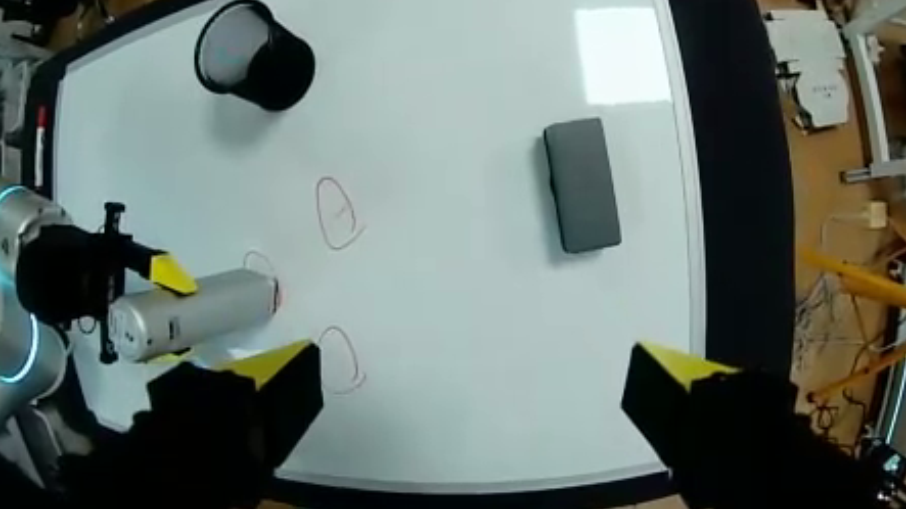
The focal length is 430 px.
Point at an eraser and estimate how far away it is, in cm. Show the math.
Location: (583, 184)
Edges: (571, 120), (592, 250)
Size in the image = √((592 − 571)² + (250 − 120)²) = 132 px
Real size ≈ 10.9 cm
Depth = focal length × real size ÷ size in the image = 430 × 10.9 ÷ 132 = 35.5 cm
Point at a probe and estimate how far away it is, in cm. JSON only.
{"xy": [193, 313], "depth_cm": 27.3}
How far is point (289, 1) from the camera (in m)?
0.418
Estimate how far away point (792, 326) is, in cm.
36.2
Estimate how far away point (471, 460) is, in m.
0.387
